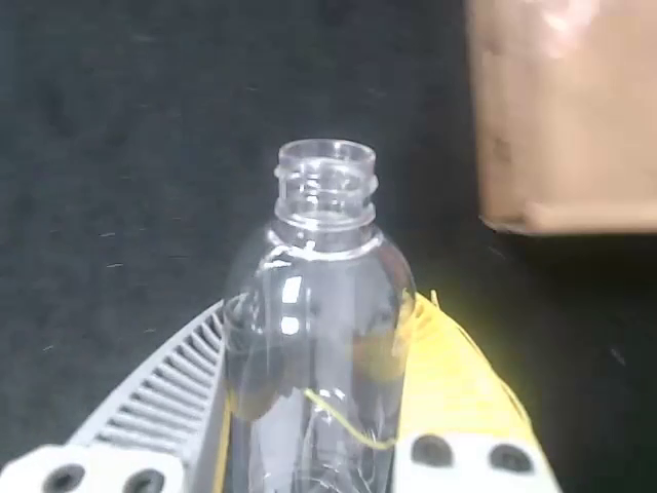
further back: pixel (17, 432) or pixel (108, 442) ... Pixel (17, 432)
spatial distance pixel (199, 19) to pixel (137, 232) ... 0.09 m
viewer distance to pixel (199, 19) ... 0.19 m
